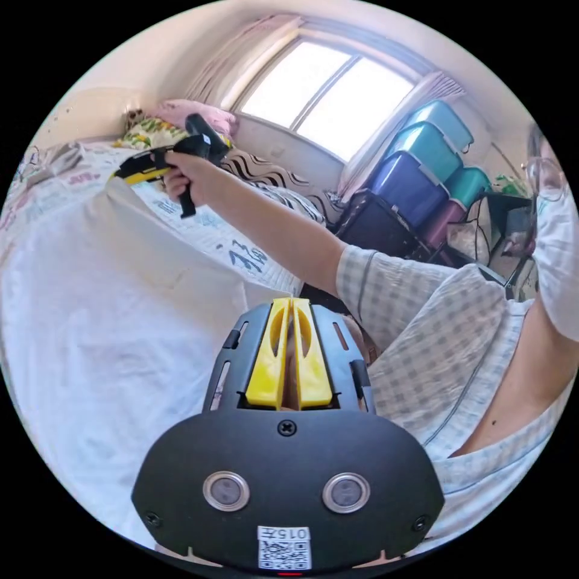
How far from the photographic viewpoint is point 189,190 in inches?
8.23
